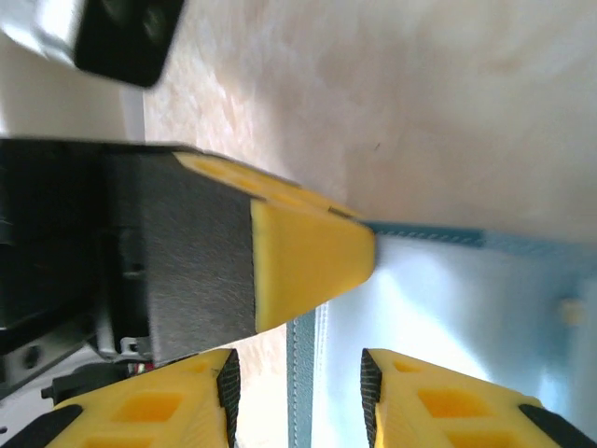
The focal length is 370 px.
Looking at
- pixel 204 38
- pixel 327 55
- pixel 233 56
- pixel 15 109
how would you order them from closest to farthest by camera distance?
pixel 15 109 < pixel 327 55 < pixel 233 56 < pixel 204 38

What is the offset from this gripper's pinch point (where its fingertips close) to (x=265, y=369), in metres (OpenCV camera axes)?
(-0.024, 0.063, 0.163)

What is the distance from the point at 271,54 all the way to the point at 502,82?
12.7cm

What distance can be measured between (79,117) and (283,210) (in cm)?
7.4

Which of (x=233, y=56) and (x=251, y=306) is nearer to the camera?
(x=251, y=306)

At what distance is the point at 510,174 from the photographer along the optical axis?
94 millimetres

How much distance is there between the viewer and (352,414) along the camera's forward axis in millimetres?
173

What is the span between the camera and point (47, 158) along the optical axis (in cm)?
8.8

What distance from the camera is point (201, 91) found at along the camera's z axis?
29.0 centimetres

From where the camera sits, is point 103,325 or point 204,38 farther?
point 204,38

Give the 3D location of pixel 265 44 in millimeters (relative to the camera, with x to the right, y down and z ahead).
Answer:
(-18, -97, 192)

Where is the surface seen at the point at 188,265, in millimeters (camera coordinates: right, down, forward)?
(-29, 10, 97)

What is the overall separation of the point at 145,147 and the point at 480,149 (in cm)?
9.9

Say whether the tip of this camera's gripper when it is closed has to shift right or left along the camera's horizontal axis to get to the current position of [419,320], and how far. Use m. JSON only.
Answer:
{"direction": "right", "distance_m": 0.041}

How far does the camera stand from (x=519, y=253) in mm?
95

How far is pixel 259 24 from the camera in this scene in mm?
194

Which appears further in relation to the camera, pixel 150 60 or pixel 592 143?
pixel 150 60

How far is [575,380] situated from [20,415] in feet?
1.352

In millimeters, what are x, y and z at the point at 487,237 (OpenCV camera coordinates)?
(53, 3, 102)

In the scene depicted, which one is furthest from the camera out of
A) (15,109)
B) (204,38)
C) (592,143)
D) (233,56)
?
(204,38)

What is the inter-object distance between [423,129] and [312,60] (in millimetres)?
70

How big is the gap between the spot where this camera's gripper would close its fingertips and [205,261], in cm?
3.7

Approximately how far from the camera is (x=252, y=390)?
28.7cm

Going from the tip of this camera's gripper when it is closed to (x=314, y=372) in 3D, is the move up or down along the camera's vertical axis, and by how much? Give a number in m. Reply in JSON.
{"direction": "down", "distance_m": 0.042}

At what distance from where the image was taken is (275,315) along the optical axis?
97mm

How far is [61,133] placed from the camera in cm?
10.9

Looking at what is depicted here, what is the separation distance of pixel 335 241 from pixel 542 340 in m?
0.058
